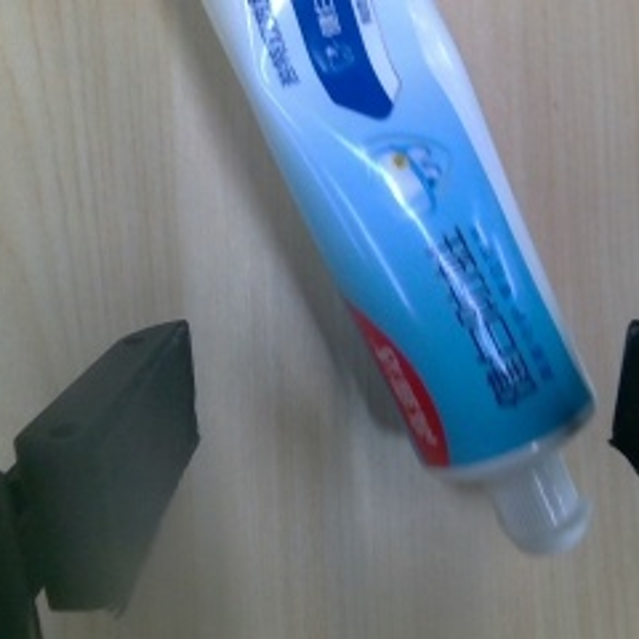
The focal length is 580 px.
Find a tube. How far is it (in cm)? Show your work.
Position in the image: (416, 251)
Opposite edges: (342, 294), (519, 213)
Span in the image = √((519 - 342)² + (294 - 213)²) = 195 px
Physical span ≈ 3.5 cm
Depth = focal length · physical span / span in the image = 580 · 3.5 / 195 = 10.4 cm
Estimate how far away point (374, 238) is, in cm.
10.0
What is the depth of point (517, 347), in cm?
10.1
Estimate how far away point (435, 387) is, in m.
0.10
